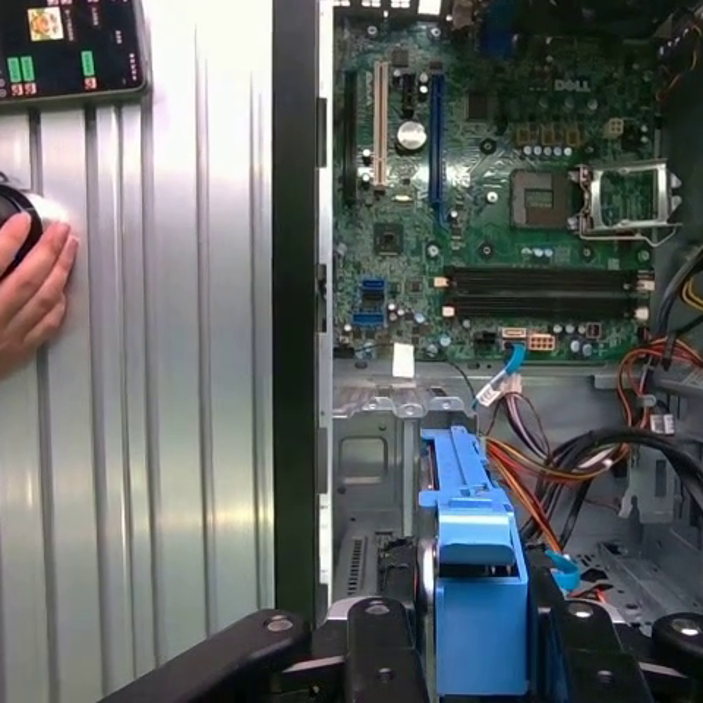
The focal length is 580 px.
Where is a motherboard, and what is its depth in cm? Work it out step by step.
Position in the image: (466, 131)
Opposite edges: (491, 358), (498, 29)
Size in the image = √((498 − 491)² + (358 − 29)²) = 329 px
Physical size ≈ 23.5 cm
Depth = focal length × physical size ÷ size in the image = 580 × 23.5 ÷ 329 = 41.4 cm
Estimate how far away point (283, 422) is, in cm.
26.5
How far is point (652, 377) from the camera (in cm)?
42.0
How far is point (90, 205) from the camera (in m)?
0.420
